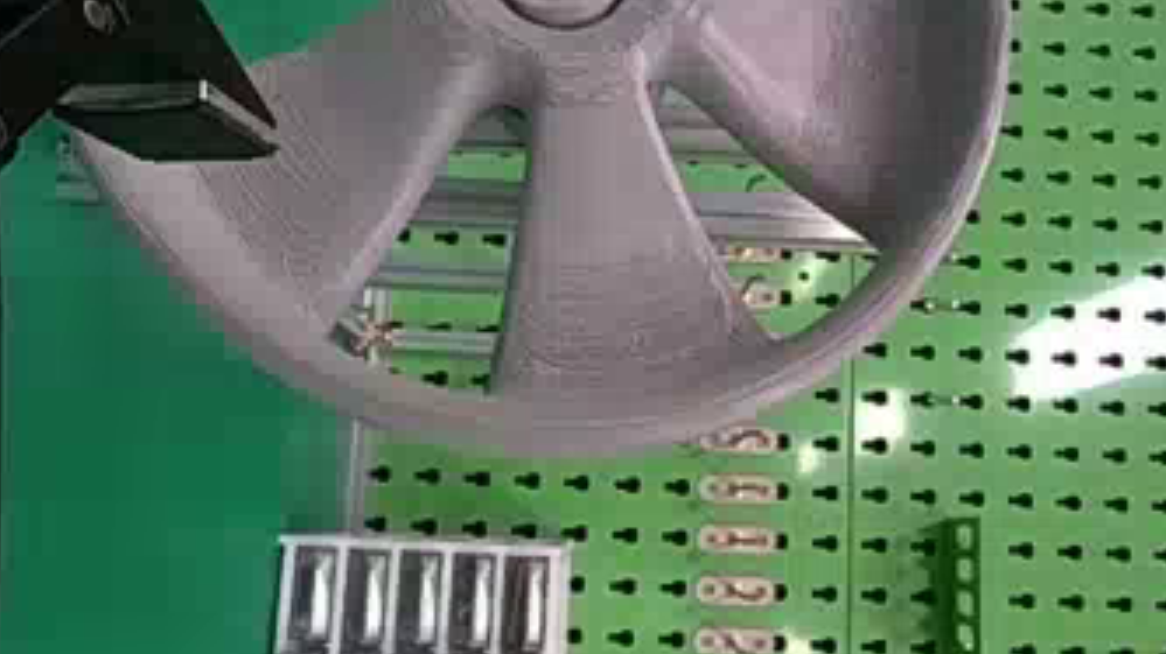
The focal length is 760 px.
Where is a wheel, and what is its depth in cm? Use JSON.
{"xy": [849, 82], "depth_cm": 24.6}
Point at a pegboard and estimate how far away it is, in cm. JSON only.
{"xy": [1076, 407], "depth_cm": 77.8}
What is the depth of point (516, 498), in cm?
75.5
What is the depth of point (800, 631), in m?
0.744
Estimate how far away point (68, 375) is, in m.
0.374
